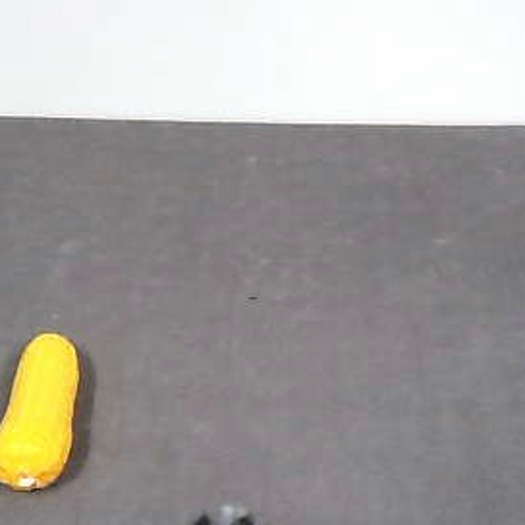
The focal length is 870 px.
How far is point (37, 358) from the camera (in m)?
0.572
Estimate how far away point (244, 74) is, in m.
0.847
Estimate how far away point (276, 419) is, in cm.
58.7
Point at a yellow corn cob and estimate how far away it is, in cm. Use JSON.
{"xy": [35, 414], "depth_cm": 53.3}
